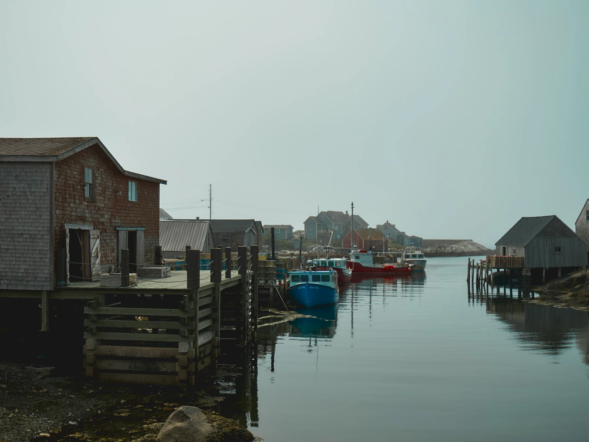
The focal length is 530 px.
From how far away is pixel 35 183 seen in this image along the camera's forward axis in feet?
57.5

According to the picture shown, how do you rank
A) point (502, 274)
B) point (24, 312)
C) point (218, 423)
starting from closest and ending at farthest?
1. point (218, 423)
2. point (24, 312)
3. point (502, 274)

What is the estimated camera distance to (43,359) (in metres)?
18.3

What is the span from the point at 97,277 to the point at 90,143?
5.13 metres

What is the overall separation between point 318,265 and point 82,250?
140 feet

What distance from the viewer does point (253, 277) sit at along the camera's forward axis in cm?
2527

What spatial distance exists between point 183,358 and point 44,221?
659cm

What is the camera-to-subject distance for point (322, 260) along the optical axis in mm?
63874

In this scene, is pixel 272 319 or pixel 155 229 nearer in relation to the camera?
pixel 155 229

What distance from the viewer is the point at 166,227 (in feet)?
169

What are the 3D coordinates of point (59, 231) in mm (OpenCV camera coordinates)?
(-8130, 352, 18089)

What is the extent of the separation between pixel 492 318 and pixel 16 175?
31.7m

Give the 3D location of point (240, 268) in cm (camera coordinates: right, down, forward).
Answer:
(-235, 208, 2293)

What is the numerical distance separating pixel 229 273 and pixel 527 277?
54755mm

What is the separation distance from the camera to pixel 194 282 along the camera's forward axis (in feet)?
54.9

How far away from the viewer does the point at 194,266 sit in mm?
16739

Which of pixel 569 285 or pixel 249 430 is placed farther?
pixel 569 285

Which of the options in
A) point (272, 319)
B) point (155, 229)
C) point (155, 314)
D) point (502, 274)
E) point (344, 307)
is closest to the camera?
point (155, 314)

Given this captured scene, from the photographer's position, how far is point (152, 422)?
1344 cm

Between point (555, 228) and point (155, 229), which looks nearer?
point (155, 229)

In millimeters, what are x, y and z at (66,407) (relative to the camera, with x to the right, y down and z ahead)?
(-6091, 4979, 13972)

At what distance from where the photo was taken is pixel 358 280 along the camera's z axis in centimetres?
7201

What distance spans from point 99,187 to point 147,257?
5.55 metres
